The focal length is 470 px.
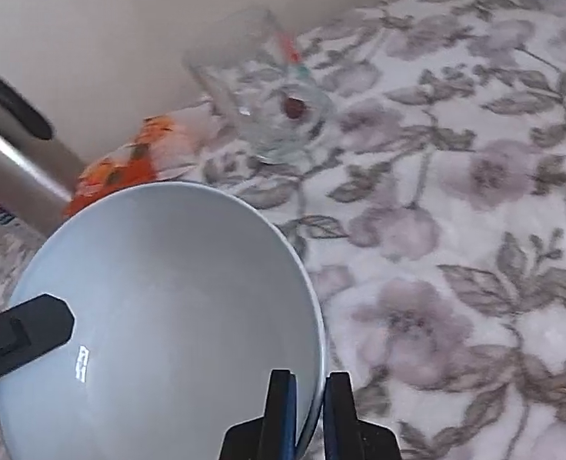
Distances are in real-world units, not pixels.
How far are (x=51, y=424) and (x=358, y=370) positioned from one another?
0.177 metres

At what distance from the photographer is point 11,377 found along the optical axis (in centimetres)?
14.3

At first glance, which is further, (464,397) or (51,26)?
(51,26)

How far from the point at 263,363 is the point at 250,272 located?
0.099ft

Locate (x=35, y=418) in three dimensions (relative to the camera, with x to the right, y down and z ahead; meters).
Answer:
(-0.089, 0.065, 0.142)

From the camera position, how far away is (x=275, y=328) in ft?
0.487

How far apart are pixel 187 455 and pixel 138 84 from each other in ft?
1.717

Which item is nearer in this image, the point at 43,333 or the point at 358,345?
the point at 43,333

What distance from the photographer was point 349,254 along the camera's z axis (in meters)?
0.316

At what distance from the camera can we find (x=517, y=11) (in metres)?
0.369

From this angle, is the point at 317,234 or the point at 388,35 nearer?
the point at 317,234

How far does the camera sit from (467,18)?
0.396 m

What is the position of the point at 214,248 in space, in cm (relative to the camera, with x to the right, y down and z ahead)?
(-2.3, 0.6, 16.0)

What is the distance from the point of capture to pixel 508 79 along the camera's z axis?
32.6 cm

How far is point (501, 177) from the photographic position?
28.1cm

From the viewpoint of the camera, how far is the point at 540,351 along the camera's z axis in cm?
21.4

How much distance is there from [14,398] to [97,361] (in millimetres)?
37

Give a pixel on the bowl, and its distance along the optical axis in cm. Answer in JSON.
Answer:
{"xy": [155, 333], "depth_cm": 16.9}
